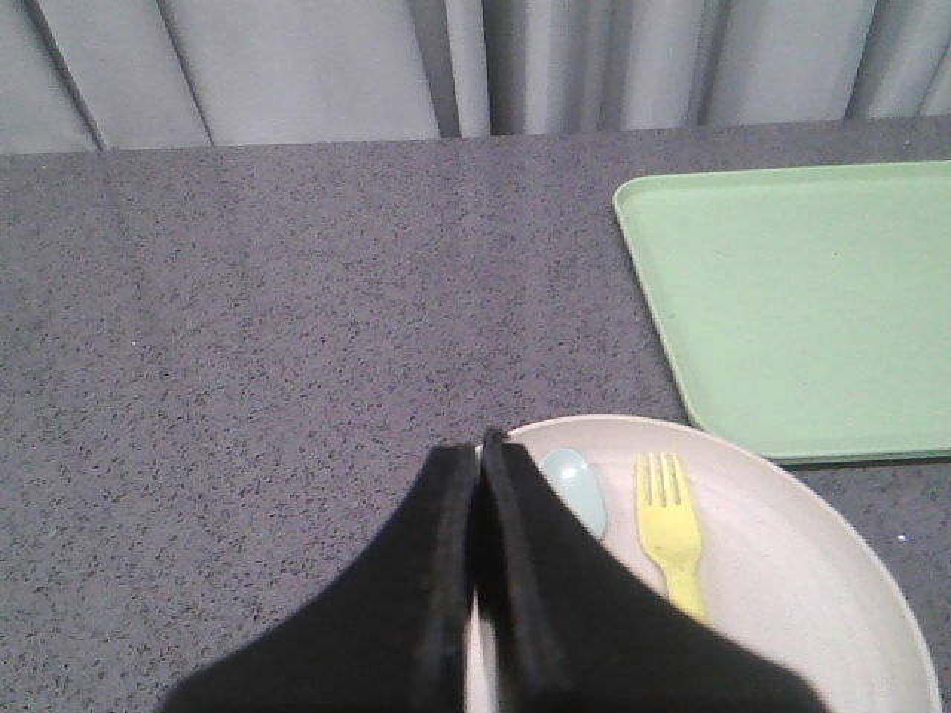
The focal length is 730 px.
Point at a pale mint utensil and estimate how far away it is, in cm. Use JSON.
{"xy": [569, 474], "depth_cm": 33.4}
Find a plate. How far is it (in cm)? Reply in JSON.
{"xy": [797, 587], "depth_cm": 30.3}
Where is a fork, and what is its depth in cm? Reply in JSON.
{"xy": [669, 526], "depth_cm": 32.1}
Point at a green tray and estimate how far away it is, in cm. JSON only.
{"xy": [797, 282], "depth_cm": 44.8}
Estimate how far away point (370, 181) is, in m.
0.570
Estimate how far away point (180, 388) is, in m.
0.403
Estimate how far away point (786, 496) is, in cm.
31.4
